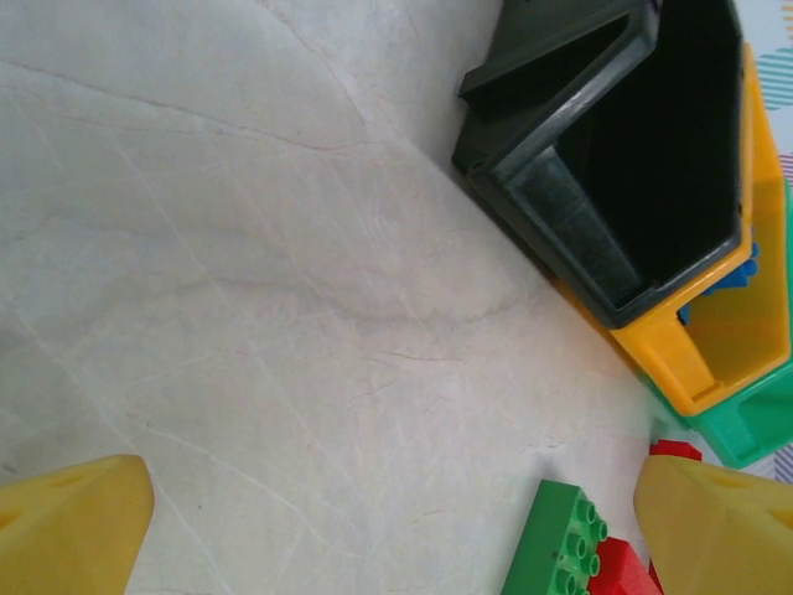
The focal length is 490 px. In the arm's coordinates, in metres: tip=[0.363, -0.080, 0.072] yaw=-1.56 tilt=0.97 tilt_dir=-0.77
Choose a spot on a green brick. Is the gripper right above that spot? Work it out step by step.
Green brick: pixel (558, 546)
Going straight down, the gripper lands at: (249, 455)
Error right in the image ≈ 0.136 m
Error up in the image ≈ -0.050 m
Image right, in the arm's axes = (cos(yaw), sin(yaw)) = (cos(-1.56), sin(-1.56)) = (0.011, -1.000)
Image up, in the arm's axes = (-sin(yaw), cos(yaw)) = (1.000, 0.011)
Move = error right × image right + error up × image up = 0.136 × (0.011, -1.000) + (-0.050) × (1.000, 0.011) = (-0.049, -0.137) m
Target = tip + move = (0.363, -0.080) + (-0.049, -0.137) = (0.314, -0.217) m
Length of the move = √((-0.049)² + (-0.137)²) = 0.145 m
Lined up (within 0.02 m)? 0.145 ≥ 0.02, so no
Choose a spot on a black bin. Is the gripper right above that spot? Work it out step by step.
Black bin: pixel (620, 163)
Going straight down, the gripper lands at: (249, 455)
Error right in the image ≈ 0.202 m
Error up in the image ≈ 0.139 m
Image right, in the arm's axes = (cos(yaw), sin(yaw)) = (cos(-1.56), sin(-1.56)) = (0.011, -1.000)
Image up, in the arm's axes = (-sin(yaw), cos(yaw)) = (1.000, 0.011)
Move = error right × image right + error up × image up = 0.202 × (0.011, -1.000) + 0.139 × (1.000, 0.011) = (0.141, -0.200) m
Target = tip + move = (0.363, -0.080) + (0.141, -0.200) = (0.504, -0.280) m
Length of the move = √(0.141² + (-0.200)²) = 0.245 m
Lined up (within 0.02 m)? 0.245 ≥ 0.02, so no
